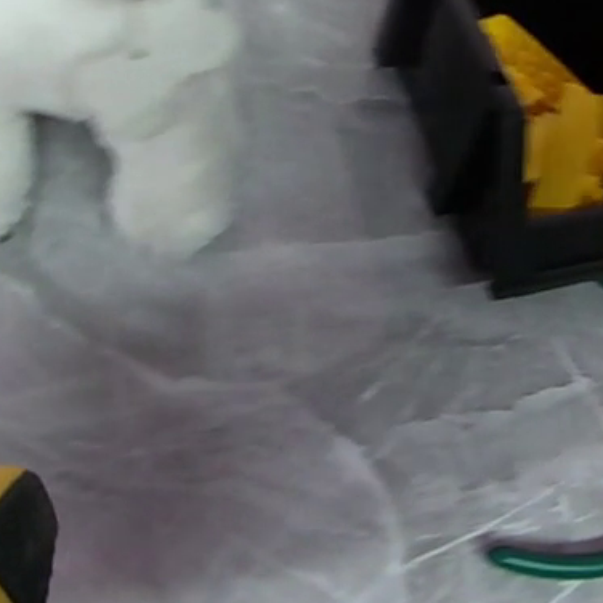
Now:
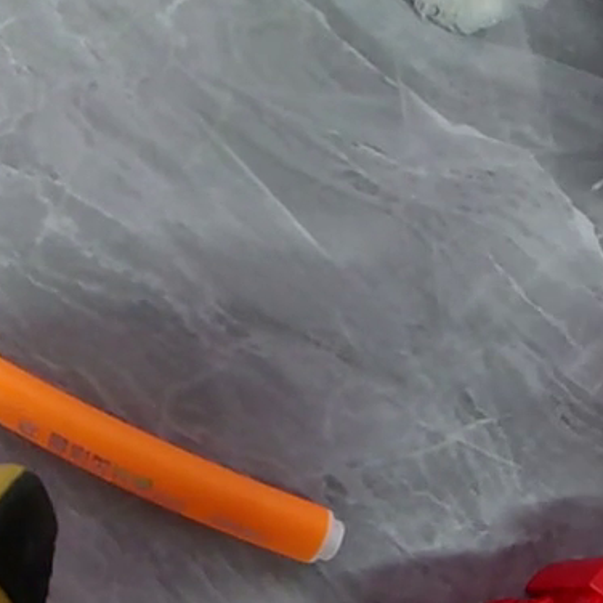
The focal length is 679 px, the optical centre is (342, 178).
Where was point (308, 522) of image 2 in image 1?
out of view
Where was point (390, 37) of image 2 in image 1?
[100, 294]
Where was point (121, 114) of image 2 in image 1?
out of view
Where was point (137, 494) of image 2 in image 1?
out of view
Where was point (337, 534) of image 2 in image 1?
out of view
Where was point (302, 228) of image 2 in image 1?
hidden
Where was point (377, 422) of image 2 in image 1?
out of view
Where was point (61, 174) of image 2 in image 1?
out of view
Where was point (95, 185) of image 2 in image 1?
out of view
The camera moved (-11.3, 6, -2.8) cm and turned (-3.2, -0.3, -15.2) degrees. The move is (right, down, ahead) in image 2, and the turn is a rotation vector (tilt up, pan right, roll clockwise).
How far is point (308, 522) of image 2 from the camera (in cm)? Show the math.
Same point in image 1: out of view, so can't triangulate
Depth ≈ 14.8 cm
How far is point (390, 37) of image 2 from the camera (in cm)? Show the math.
Same point in image 1: (100, 294)
Lens distortion: too large to triangulate
Depth ≈ 26.4 cm
